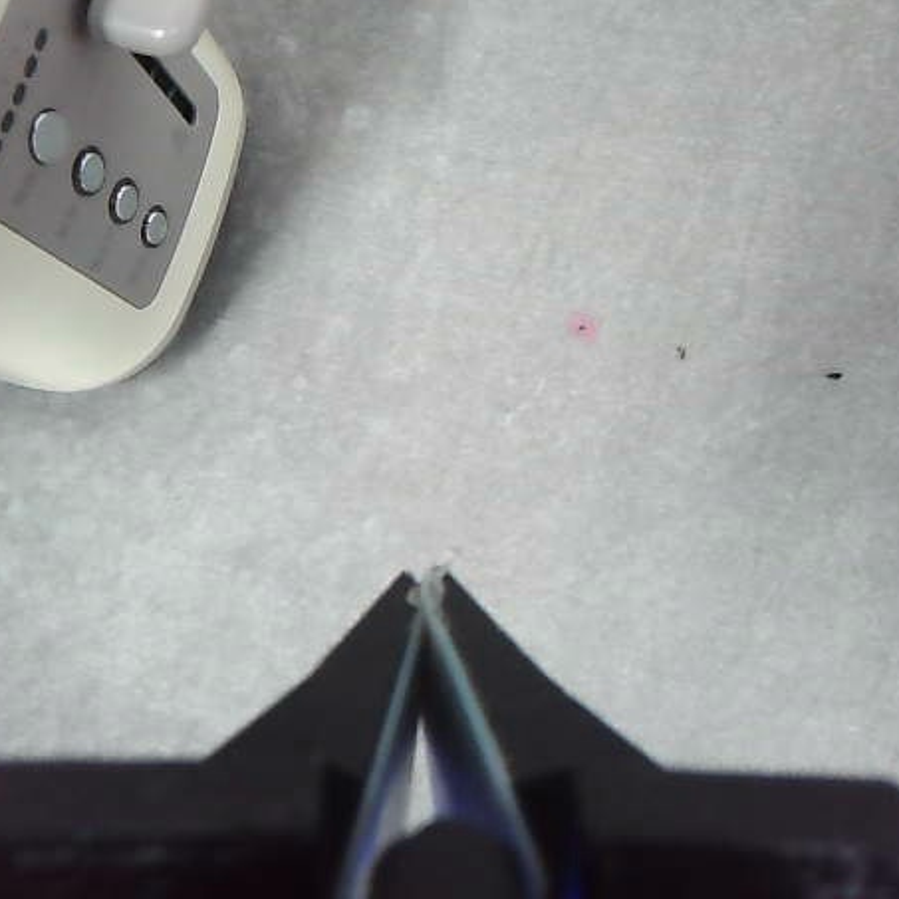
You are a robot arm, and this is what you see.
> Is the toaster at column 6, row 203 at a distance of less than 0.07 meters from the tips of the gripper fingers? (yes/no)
No.
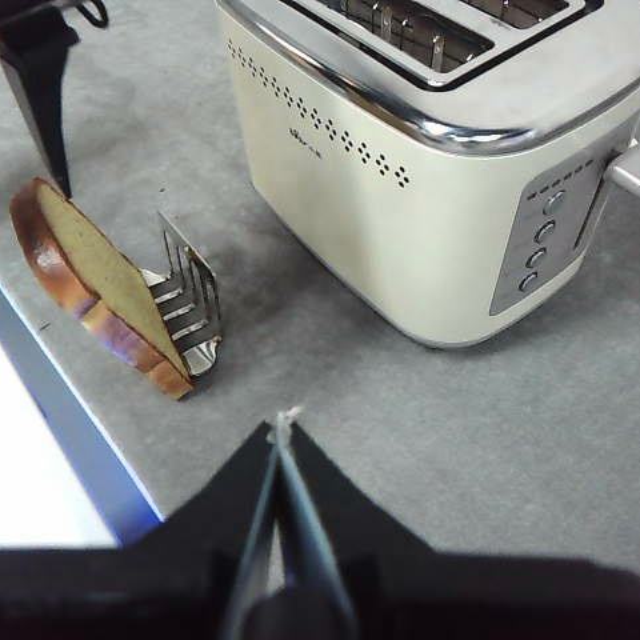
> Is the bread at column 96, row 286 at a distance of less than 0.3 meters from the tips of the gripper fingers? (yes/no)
Yes.
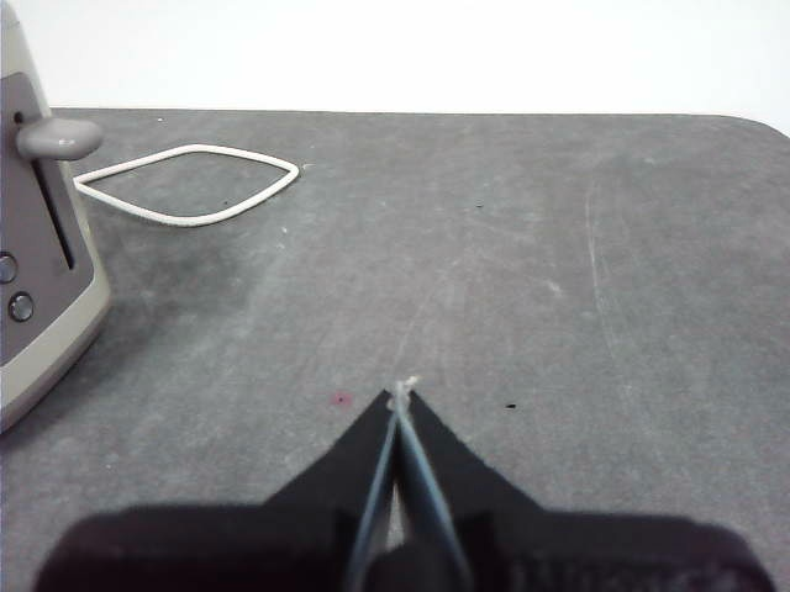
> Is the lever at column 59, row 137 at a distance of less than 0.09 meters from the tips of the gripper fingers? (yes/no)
No.
